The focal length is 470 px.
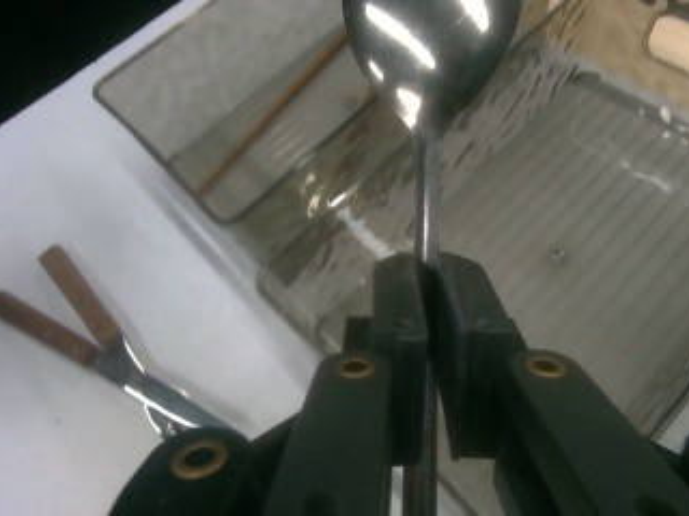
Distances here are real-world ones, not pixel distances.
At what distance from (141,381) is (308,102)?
22.4 cm

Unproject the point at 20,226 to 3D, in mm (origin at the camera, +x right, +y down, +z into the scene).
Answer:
(-242, -23, 368)

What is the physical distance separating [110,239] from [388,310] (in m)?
0.31

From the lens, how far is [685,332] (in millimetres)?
224

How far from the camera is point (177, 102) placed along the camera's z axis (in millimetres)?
340

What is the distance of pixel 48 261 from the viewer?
1.097ft

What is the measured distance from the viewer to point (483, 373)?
0.246 ft

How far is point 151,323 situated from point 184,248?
5.4 cm

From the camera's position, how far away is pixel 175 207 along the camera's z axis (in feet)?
1.12

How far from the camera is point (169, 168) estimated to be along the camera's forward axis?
323 millimetres

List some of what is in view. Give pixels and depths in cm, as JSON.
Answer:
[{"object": "metal spoon", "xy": [429, 41], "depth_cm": 8.7}]

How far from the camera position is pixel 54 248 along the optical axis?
33.8 centimetres

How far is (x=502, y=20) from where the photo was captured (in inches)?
3.45

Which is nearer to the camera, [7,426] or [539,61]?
[539,61]

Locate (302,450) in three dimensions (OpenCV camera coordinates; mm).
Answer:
(-5, 23, 56)

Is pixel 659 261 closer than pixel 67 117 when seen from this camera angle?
Yes

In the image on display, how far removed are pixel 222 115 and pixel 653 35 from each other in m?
0.30
